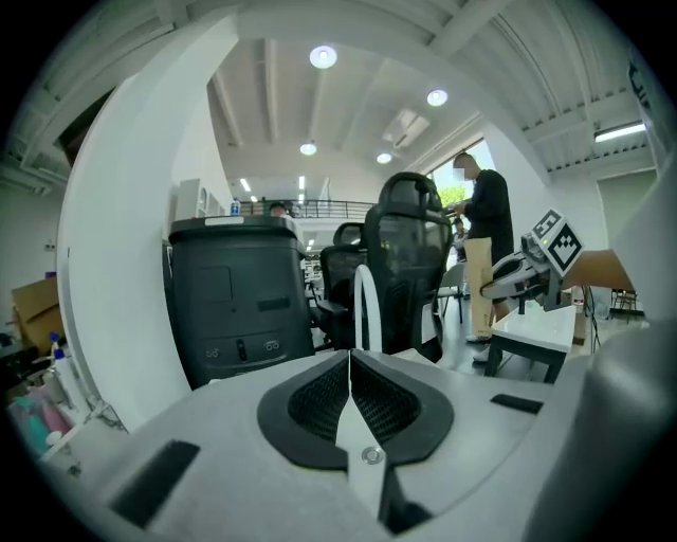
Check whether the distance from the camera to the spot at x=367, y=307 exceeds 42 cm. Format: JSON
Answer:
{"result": false}
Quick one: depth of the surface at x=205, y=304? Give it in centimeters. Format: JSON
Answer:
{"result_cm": 46.0}
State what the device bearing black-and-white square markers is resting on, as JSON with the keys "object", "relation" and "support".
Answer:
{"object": "device with black-and-white square markers", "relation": "on", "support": "small white table"}
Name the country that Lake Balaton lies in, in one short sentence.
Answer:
Lake Balaton lies in Hungary.
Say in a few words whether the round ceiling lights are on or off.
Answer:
Switched on
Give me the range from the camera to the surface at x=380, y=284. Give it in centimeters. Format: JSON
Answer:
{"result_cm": 54.2}
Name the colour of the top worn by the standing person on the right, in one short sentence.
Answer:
The standing person's top is black.
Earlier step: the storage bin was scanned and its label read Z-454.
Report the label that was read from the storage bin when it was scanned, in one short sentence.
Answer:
The storage bin's label read Z-454.
